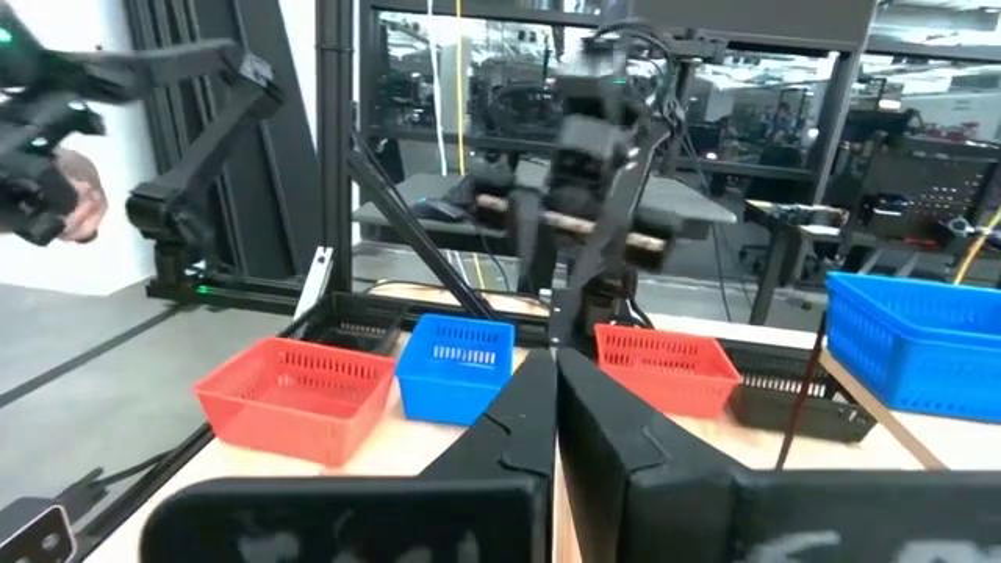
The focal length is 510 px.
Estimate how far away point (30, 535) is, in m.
0.31
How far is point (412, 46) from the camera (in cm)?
377.7
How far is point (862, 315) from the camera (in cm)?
38.3
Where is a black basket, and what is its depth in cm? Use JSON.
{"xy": [346, 322], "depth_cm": 71.7}
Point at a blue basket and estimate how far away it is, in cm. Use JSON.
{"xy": [454, 366], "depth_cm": 62.9}
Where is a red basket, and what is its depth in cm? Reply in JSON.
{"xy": [690, 377], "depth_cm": 56.5}
